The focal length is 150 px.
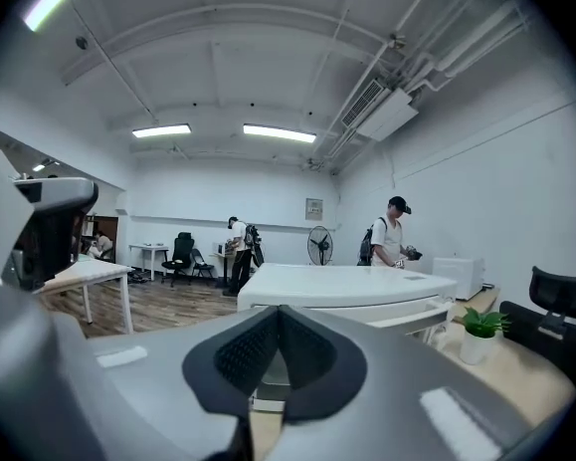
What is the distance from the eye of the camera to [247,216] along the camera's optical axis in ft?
11.54

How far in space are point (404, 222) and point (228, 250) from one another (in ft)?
10.72

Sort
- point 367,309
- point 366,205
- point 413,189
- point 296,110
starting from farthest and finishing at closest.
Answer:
point 366,205
point 296,110
point 413,189
point 367,309

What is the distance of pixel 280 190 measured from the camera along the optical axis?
144.99 inches

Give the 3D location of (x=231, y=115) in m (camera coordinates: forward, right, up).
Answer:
(2.318, -1.048, 2.198)

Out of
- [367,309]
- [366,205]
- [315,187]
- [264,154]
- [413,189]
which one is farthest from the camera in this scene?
[315,187]

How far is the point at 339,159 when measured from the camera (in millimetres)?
3491

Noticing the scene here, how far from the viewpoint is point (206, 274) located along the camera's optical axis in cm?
328.4

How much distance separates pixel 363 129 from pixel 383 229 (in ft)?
5.37

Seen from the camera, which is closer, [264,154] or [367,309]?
[367,309]

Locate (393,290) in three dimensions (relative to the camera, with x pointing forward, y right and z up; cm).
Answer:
(21.9, 18.0, -10.1)

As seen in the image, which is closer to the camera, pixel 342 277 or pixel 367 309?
pixel 367 309

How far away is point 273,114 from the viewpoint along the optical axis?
2383mm

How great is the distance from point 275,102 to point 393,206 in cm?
248.1

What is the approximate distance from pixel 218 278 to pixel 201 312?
63.04 inches

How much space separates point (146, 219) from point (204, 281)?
7.351ft

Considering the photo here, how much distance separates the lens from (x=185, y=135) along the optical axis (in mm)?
2606

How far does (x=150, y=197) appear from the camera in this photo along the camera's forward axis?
297.1 centimetres

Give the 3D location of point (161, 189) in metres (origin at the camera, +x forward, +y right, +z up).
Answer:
(3.043, -3.210, 1.053)

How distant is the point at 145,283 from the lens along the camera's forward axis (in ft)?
7.41

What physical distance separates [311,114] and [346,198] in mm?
2095

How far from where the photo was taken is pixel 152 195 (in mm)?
2984

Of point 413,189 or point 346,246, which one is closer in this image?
point 413,189
